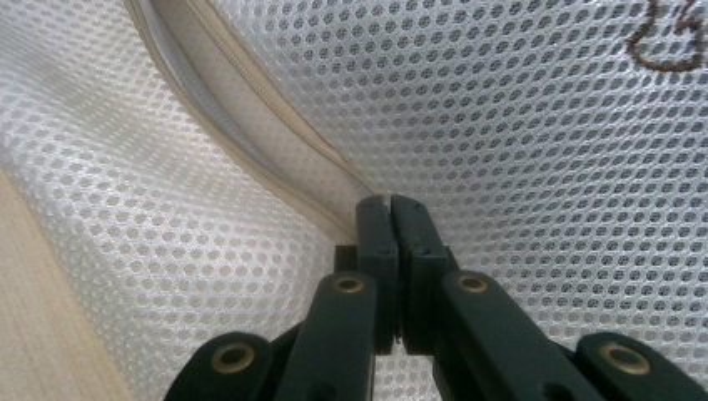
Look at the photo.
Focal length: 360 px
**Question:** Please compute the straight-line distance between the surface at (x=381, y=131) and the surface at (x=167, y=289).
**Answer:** 6.7 centimeters

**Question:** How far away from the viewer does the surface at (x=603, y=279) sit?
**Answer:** 10.7 centimeters

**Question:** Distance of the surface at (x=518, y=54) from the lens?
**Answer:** 8.9 centimeters

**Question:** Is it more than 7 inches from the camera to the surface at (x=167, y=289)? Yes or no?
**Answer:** no

